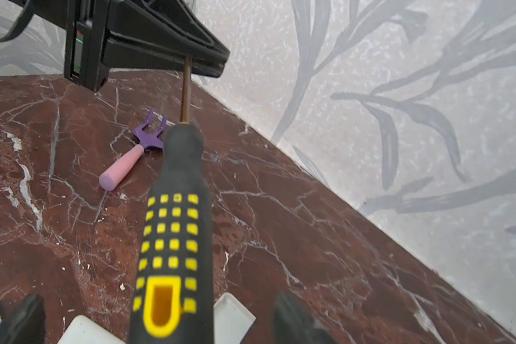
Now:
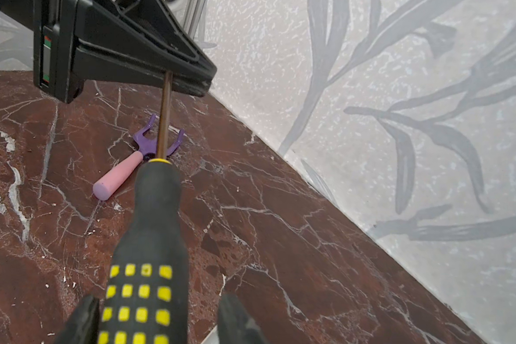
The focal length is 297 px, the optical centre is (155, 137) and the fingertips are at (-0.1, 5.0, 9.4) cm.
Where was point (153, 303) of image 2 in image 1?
[184, 219]
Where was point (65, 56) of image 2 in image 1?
[96, 48]
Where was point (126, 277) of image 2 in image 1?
[161, 204]
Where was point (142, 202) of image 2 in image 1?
[170, 153]
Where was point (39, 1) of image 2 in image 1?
[74, 0]
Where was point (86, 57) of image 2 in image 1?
[116, 47]
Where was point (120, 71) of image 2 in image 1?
[146, 59]
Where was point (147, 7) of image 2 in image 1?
[164, 1]
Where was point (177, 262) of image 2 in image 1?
[201, 193]
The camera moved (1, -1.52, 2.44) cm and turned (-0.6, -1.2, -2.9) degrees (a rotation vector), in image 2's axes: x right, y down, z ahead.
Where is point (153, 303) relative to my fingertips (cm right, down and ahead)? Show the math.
In image 1: (184, 219)
Lens distortion: small
Without the rotation = (184, 219) rotated by (0.6, 1.2, 2.9) degrees = (186, 217)
Disparity in y = 217 − 303 = -86 px
Pixels from centre = 217 − 137 = 80 px
Depth = (focal length × move down − pixels from centre × move ahead) / disparity = (297 × (-1.52) − 80 × 2.44) / (-86) = (-451.44 − 195.2) / (-86) = -646.64 / (-86) = 7.5 cm
Right of the camera ≈ 0.0 cm
Down from the camera ≈ 3.9 cm
From the fingertips = (right, down, depth) − fingertips = (0.0, 3.9, 7.5) − (-0.1, 5.0, 9.4) = (0.1, -1.1, -1.9) cm
Between the fingers? no
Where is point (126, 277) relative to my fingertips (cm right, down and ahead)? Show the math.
In image 1: (161, 204)
Lens distortion: small
Without the rotation = (161, 204) rotated by (0.6, 1.2, 2.9) degrees = (164, 201)
Disparity in y = 201 − 277 = -76 px
Pixels from centre = 201 − 137 = 64 px
Depth = (focal length × move down − pixels from centre × move ahead) / disparity = (297 × (-1.52) − 64 × 2.44) / (-76) = (-451.44 − 156.16) / (-76) = -607.6 / (-76) = 8.0 cm
Right of the camera ≈ -0.8 cm
Down from the camera ≈ 3.5 cm
From the fingertips = (right, down, depth) − fingertips = (-0.8, 3.5, 8.0) − (-0.1, 5.0, 9.4) = (-0.7, -1.5, -1.4) cm
Between the fingers? no
